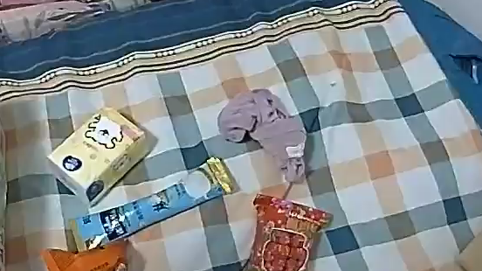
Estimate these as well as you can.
**As the image shows it, is the red packet located at (285, 251) left or right of the blue tube located at (153, 211)?**
Right.

**Hey, how would you shift the yellow tissue pack located at (100, 151) so it ends up where the red packet located at (285, 251) is? Use the camera's left/right, up/down and forward/back.**
Right 190 mm, then down 98 mm, then back 31 mm.

**In this photo, which way must the pale purple cloth located at (266, 125) travel vertically to reach the red packet located at (285, 251): up or down?**
Down.

**Hey, can you tell me if the yellow tissue pack located at (100, 151) is wider than 210 mm?**
No.

**Which side of the image would the blue tube located at (153, 211) move toward on its way to the pale purple cloth located at (266, 125), the left or the right?**
Right.

**For the yellow tissue pack located at (100, 151) to reach the blue tube located at (153, 211), which vertical direction in the image does it need to move?**
Down.

